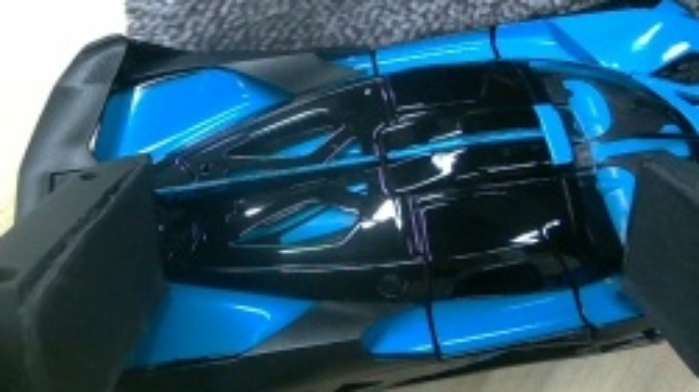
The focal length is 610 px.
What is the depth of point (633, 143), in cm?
10.0
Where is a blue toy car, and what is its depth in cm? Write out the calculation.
Location: (394, 184)
Endpoints: (416, 42), (445, 375)
Apparent size = √((445 - 416)² + (375 - 42)²) = 334 px
Actual size ≈ 5.6 cm
Distance = focal length · actual size / apparent size = 610 · 5.6 / 334 = 10.2 cm
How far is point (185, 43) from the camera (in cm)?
12.2
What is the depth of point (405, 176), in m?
0.09
